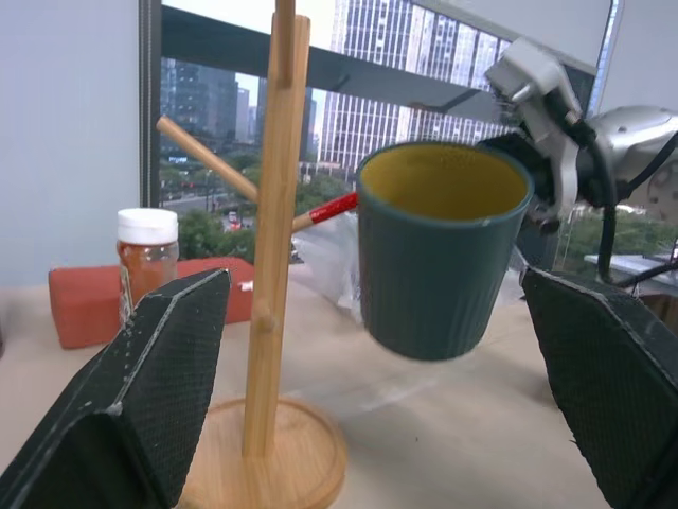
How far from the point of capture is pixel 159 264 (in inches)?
14.75

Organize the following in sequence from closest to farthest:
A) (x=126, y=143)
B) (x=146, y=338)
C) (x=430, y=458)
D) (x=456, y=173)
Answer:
(x=146, y=338), (x=456, y=173), (x=430, y=458), (x=126, y=143)

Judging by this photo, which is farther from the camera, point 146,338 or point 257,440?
point 257,440

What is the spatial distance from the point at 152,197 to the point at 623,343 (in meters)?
0.73

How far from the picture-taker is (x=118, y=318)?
413mm

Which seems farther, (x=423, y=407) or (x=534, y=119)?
(x=423, y=407)

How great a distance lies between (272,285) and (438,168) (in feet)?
0.35

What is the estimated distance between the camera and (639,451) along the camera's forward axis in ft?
0.20

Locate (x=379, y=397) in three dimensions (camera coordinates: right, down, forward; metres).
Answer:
(0.037, 0.129, 0.381)

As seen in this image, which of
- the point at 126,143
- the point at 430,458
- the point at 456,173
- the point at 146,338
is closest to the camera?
the point at 146,338

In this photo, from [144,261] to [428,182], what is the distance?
0.27 metres

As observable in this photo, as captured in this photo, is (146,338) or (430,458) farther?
(430,458)

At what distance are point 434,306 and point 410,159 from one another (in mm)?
77

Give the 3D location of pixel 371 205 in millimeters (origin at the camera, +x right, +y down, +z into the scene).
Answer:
(16, -25, 203)

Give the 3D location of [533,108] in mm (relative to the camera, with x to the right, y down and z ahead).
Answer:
(111, -84, 236)

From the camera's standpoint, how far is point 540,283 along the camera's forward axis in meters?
0.09

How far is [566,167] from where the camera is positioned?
25.4 centimetres

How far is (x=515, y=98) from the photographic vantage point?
0.758ft

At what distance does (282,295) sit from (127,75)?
23.15 inches

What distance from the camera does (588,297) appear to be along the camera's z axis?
2.94 inches

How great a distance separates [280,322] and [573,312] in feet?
0.59

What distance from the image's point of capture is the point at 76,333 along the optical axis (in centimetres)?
39.6

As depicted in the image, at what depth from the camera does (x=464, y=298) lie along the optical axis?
216mm
